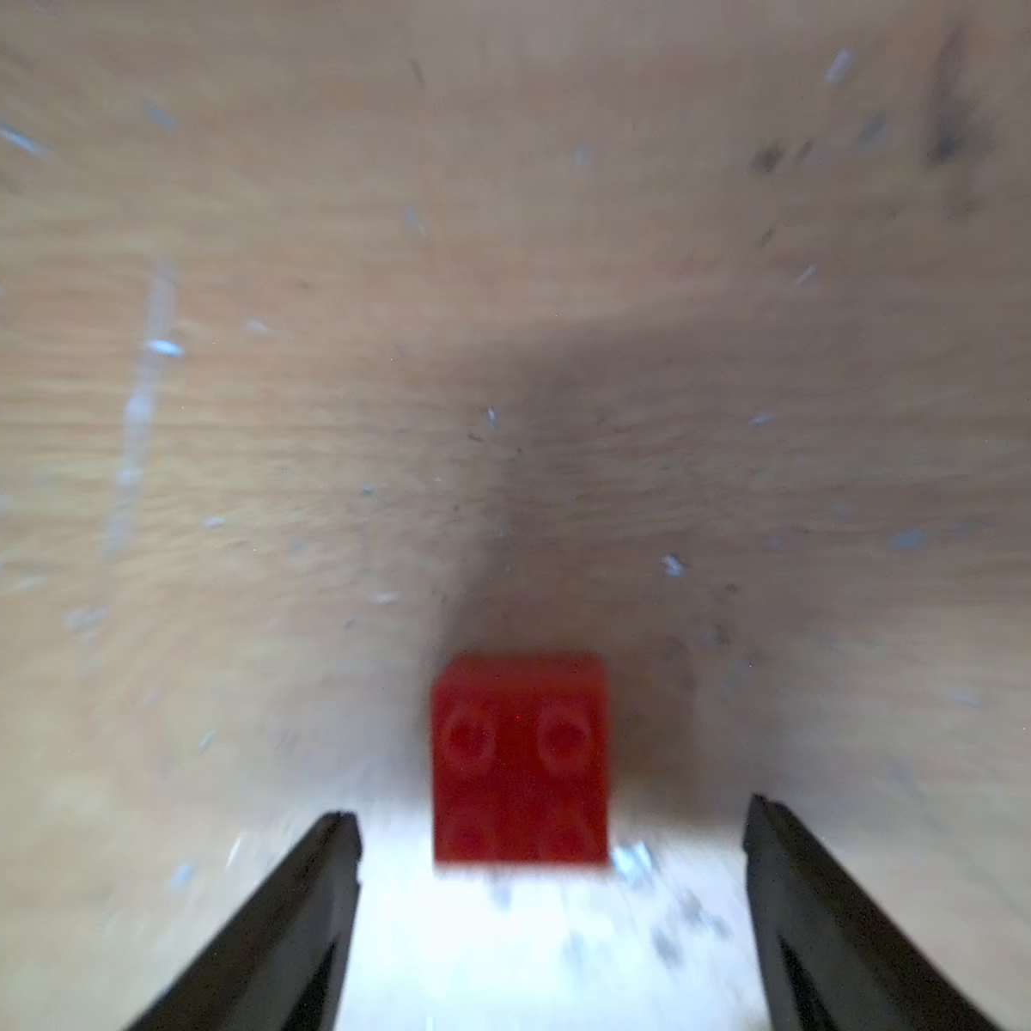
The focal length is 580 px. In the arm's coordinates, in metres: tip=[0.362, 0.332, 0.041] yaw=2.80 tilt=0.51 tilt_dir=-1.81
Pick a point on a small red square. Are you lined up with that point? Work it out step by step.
Small red square: at (521, 758)
Spot straight below the gripper: (542, 830)
Offset right in the picture ≈ -0.003 m
Offset up in the picture ≈ 0.012 m
Picture right, in the arm's axes = (cos(yaw), sin(yaw)) = (cos(2.80), sin(2.80)) = (-0.942, 0.335)
Picture up, in the arm's axes = (-sin(yaw), cos(yaw)) = (-0.335, -0.942)
Move = offset right × picture right + offset up × picture up = -0.003 × (-0.942, 0.335) + 0.012 × (-0.335, -0.942) = (-0.001, -0.012) m
Target = tip + move = (0.362, 0.332) + (-0.001, -0.012) = (0.361, 0.320) m
Length of the move = √((-0.001)² + (-0.012)²) = 0.012 m
Lined up (within 0.02 m)? 0.012 < 0.02, so yes
